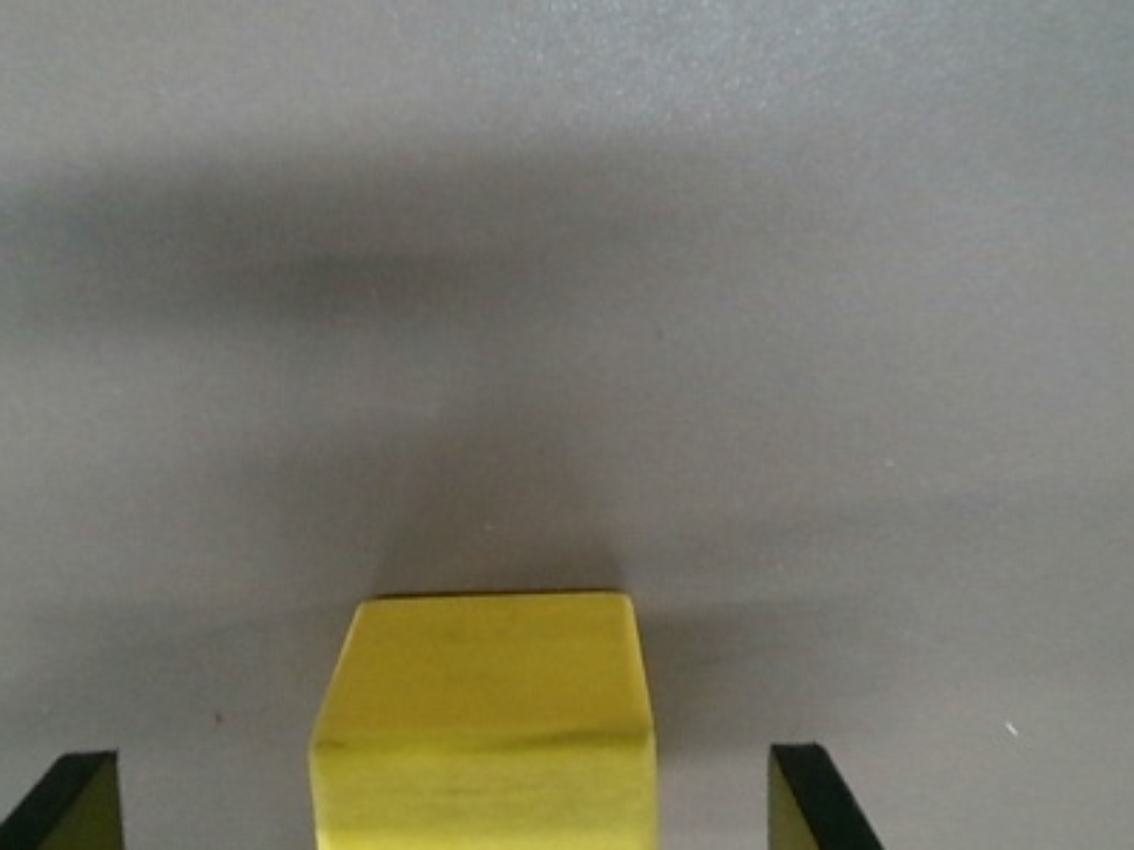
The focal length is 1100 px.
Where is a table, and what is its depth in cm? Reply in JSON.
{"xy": [513, 21], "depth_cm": 17.9}
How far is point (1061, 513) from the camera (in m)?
0.197
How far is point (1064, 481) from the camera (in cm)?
19.6
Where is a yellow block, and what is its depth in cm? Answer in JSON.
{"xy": [487, 842], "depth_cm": 16.1}
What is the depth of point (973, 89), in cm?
18.0
